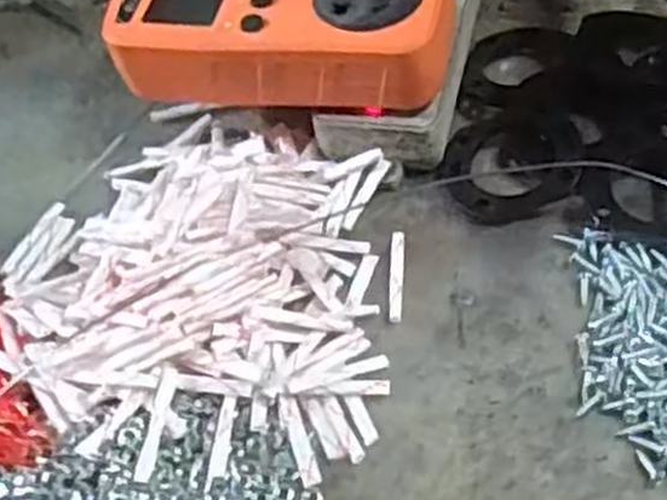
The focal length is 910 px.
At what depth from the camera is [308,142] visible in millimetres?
389

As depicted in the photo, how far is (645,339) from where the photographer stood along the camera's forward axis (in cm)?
31.2

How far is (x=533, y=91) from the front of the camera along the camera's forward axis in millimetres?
394

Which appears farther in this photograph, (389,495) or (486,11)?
(486,11)

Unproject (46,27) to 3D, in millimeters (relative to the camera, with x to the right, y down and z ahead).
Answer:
(-130, -103, 461)

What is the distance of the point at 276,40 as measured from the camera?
346 millimetres

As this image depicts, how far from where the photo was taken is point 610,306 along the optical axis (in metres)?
0.325

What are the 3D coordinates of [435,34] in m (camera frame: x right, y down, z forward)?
(0.038, -0.080, 0.339)

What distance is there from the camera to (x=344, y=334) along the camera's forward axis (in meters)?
0.336

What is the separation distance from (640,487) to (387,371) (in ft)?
0.320

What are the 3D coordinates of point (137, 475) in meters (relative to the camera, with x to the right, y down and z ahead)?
(-0.063, 0.074, 0.314)

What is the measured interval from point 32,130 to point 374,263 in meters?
0.168

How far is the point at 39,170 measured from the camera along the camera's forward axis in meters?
0.407

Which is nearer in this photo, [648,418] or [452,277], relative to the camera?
[648,418]

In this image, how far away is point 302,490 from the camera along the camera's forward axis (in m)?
0.306

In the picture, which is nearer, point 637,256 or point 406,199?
point 637,256

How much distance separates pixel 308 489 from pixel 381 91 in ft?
0.482

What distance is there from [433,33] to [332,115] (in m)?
0.055

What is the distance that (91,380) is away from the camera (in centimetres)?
33.1

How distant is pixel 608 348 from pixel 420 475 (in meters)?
0.080

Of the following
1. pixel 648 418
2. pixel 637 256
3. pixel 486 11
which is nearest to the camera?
pixel 648 418

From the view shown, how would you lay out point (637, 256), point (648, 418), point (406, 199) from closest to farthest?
point (648, 418) → point (637, 256) → point (406, 199)

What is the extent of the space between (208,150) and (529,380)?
16.0 cm
